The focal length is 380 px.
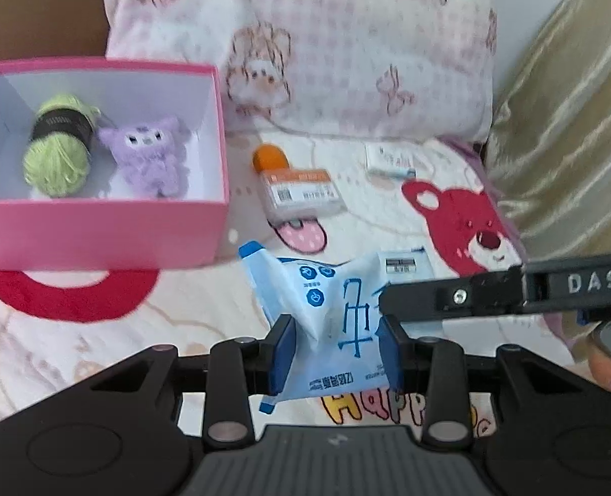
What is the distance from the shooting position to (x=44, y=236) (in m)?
0.266

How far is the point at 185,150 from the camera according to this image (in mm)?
451

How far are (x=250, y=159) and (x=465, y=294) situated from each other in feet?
1.263

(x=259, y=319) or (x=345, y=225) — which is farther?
(x=345, y=225)

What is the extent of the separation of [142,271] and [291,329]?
0.262 metres

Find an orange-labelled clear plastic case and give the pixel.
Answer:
(303,192)

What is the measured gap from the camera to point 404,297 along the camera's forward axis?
0.159 m

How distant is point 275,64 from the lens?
0.454 meters

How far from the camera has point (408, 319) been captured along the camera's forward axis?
15.7cm

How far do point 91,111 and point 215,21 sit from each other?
0.188 metres

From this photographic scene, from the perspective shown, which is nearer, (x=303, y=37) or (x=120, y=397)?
(x=120, y=397)

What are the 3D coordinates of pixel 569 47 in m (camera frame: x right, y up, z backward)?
(0.644, 0.497, -0.661)

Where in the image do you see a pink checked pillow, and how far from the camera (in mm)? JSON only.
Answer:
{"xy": [331, 26], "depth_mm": 456}

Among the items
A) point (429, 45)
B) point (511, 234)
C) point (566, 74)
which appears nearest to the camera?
point (429, 45)

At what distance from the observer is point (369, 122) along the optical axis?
0.554 metres

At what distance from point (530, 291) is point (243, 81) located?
0.432 meters

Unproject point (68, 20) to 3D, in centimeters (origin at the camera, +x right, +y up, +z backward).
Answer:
(-33.2, 30.3, -36.5)

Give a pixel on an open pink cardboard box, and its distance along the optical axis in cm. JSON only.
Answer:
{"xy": [80, 232], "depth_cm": 27.6}

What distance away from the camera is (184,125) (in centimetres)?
45.3

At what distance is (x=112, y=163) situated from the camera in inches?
15.78
